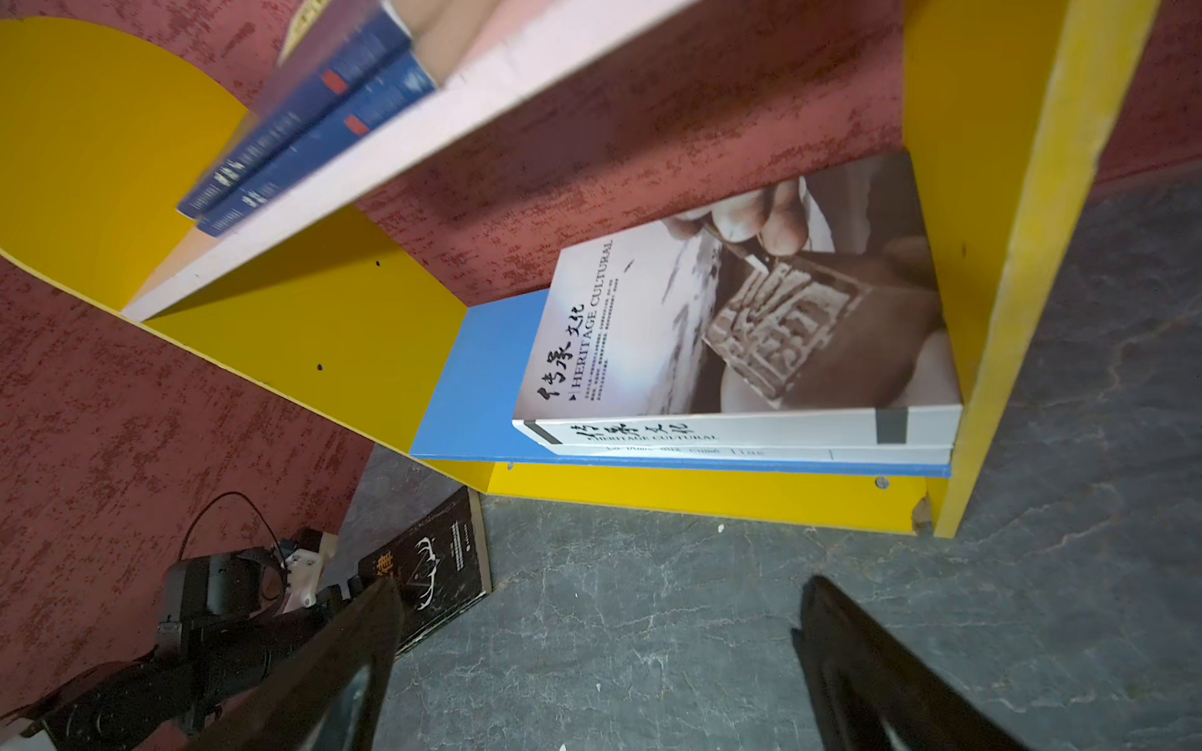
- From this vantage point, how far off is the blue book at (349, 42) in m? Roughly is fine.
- Its depth is about 0.11m.
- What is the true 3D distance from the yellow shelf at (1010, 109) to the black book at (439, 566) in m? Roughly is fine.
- Roughly 0.64m in a straight line.
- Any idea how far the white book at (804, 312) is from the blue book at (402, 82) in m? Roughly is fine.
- Best guess: 0.22m.
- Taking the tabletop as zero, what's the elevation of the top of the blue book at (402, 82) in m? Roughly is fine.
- Its top is 0.42m up.
